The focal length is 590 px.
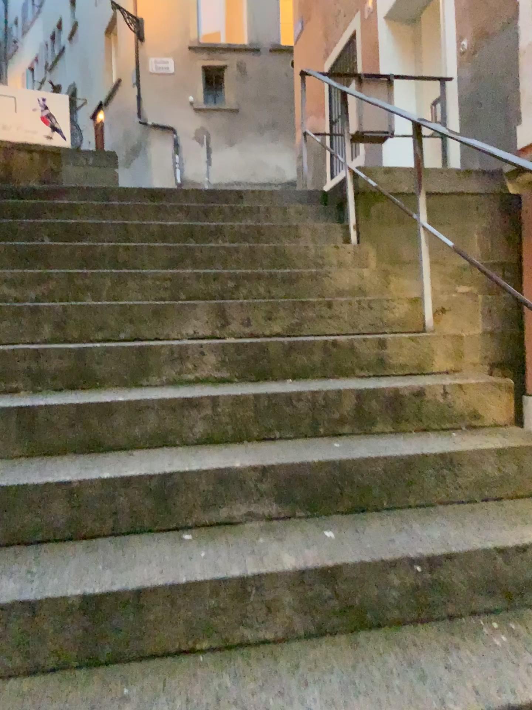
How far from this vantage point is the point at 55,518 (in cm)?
153

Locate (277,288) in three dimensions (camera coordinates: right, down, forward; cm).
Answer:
(6, -29, 289)

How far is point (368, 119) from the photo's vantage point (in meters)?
4.68

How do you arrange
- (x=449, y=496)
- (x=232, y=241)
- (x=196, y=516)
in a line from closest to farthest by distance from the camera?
(x=196, y=516), (x=449, y=496), (x=232, y=241)

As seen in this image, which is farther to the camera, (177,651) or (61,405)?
(61,405)

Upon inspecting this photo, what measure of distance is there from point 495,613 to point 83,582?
983mm

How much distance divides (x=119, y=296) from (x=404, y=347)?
1.29 metres

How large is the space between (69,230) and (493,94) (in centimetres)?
298

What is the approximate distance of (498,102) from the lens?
397 cm

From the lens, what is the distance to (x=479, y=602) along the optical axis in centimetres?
143

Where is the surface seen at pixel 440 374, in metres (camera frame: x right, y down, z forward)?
(0.68, 0.10, 2.27)

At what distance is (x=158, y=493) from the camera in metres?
1.58

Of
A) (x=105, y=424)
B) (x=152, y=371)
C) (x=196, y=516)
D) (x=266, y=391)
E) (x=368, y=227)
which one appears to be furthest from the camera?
(x=368, y=227)

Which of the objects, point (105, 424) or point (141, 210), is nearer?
point (105, 424)

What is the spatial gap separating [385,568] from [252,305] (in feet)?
5.08

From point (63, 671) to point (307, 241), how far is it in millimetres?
2683

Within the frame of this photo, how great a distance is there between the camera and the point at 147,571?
52.2 inches

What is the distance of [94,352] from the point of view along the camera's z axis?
7.46 feet

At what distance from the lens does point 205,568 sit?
1343mm

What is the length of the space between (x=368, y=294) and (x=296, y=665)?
1.93 meters

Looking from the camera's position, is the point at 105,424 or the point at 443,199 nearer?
the point at 105,424

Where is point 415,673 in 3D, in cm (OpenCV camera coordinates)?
(31, 67, 121)

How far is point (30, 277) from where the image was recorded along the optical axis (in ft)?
9.30
